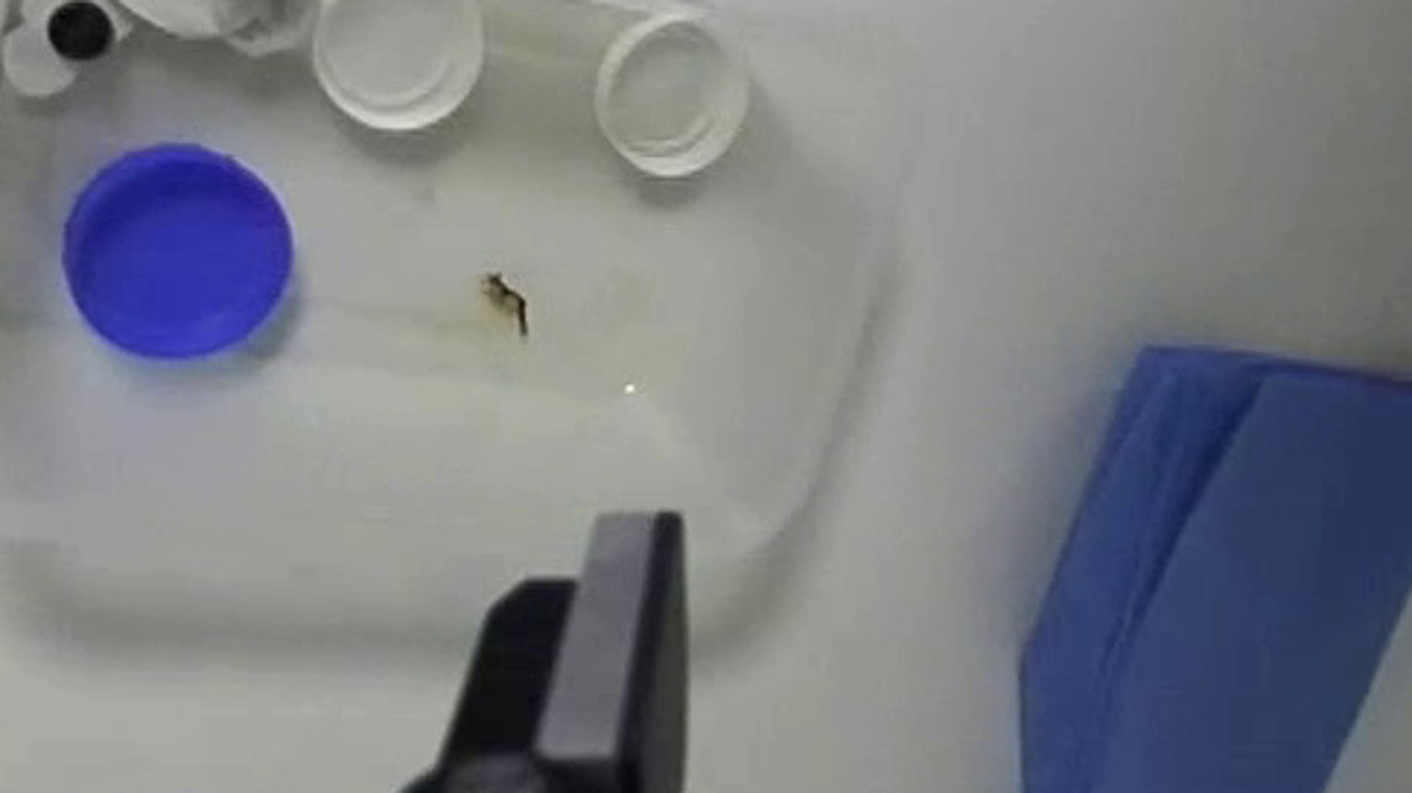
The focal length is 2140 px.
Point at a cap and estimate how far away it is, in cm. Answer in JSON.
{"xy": [173, 223], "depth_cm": 38.5}
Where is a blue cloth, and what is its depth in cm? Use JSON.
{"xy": [1276, 470], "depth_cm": 53.0}
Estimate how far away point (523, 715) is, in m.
0.131
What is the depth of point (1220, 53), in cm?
49.1
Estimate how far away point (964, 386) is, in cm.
49.1
